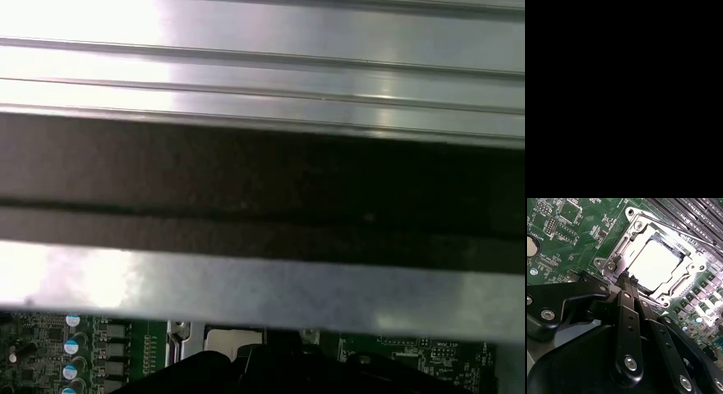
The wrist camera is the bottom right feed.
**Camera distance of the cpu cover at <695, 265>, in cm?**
Approx. 16.9 centimetres.

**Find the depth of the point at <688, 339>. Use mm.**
Approx. 106 millimetres.

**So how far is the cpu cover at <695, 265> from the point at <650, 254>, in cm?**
Approx. 4.9 centimetres.

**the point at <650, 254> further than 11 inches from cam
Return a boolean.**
False

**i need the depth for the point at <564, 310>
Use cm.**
Approx. 8.6 centimetres.

